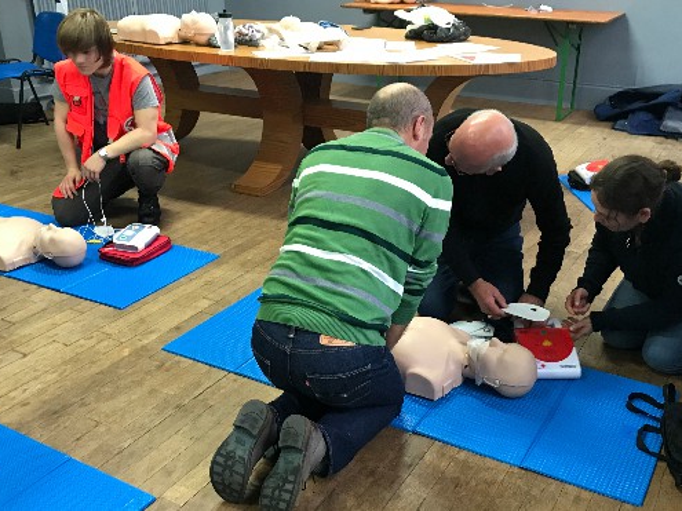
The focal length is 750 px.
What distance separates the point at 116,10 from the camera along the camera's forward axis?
19.2ft

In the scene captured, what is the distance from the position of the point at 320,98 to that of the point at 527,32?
2.30 m

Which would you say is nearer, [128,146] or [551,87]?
[128,146]

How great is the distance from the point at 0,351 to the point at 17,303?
1.11 ft

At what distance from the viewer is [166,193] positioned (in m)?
3.72

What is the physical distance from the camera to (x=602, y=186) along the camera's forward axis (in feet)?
5.99

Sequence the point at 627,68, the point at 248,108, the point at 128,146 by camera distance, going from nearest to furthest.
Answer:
1. the point at 128,146
2. the point at 248,108
3. the point at 627,68

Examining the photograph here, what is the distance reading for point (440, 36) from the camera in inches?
148

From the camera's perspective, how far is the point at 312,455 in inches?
63.0

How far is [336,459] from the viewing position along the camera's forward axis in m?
1.67

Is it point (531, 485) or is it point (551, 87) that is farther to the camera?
point (551, 87)

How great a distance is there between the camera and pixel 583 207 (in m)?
3.52

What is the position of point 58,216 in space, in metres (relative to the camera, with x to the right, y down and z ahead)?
(-1.21, -0.17, 3.24)

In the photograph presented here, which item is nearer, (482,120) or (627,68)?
(482,120)

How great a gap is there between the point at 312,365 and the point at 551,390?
2.67ft

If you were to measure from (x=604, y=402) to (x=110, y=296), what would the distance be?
166 cm

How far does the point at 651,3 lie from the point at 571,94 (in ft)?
2.66

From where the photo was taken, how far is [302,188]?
163cm

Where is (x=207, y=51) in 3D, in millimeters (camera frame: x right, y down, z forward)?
(-618, -944, 3478)

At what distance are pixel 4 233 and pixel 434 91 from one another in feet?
6.27

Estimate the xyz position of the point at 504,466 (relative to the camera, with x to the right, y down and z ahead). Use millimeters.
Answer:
(393, 505, 1777)

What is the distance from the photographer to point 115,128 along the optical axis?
10.2 feet

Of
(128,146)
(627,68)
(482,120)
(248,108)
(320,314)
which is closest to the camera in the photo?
(320,314)
